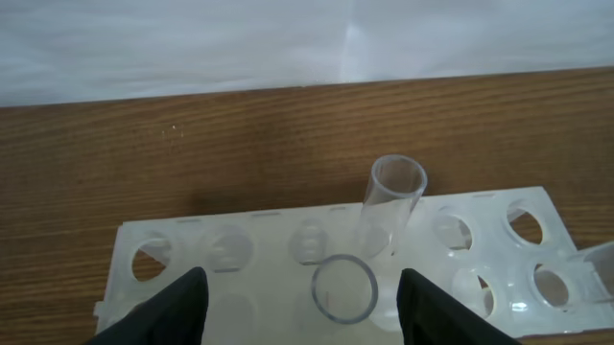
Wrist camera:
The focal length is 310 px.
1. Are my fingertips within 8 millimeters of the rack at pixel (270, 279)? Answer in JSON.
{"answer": false}
